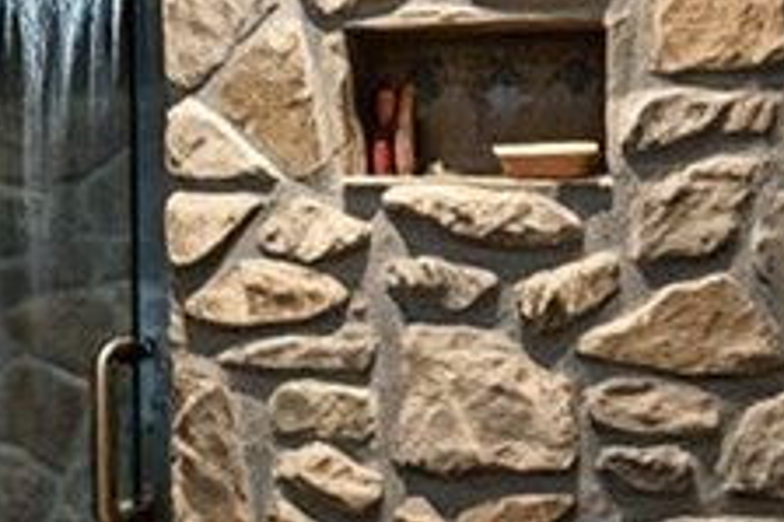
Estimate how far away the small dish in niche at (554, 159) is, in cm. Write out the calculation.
Endpoints: (494, 163), (603, 159)
True span: about 18.0 cm
Span in the image = sqrt((603 - 494)^2 + (163 - 159)^2) = 109 px
Focal length: about 1950 px
Distance from the camera = focal length * true span / span in the image = 1950 * 18.0 / 109 = 322.0 cm
